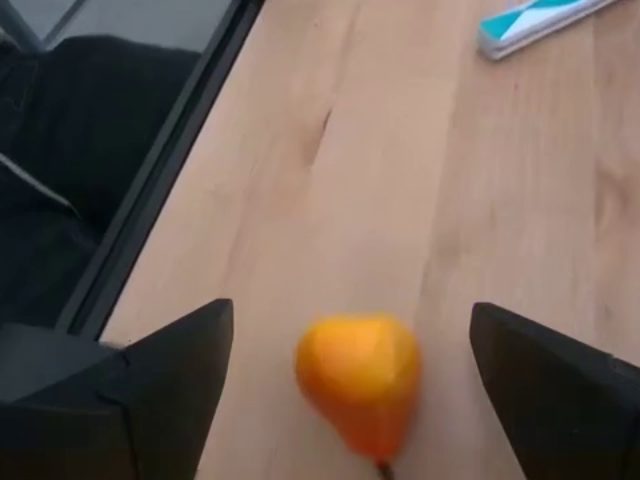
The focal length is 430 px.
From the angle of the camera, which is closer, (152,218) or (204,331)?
(204,331)

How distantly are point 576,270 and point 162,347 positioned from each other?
112 millimetres

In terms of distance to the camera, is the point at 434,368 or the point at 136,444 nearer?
the point at 136,444

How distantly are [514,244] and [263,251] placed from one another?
0.268 ft

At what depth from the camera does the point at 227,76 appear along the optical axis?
204 mm

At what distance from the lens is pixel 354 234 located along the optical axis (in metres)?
0.147

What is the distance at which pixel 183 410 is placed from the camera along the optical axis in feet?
0.254

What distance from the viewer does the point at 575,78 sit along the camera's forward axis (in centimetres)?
15.6

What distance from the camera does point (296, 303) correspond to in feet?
0.458

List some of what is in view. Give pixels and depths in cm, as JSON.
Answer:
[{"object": "small orange fruit", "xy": [359, 374], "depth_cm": 9.9}]

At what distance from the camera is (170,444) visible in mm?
73

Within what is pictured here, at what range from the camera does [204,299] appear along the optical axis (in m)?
0.148

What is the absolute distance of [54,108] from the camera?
0.464m

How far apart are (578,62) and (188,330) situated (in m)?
0.165

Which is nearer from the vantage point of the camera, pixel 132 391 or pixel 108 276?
pixel 132 391

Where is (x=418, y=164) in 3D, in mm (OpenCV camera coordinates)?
(35, -27, 154)

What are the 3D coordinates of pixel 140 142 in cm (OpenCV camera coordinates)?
(-18.1, -9.9, 43.5)
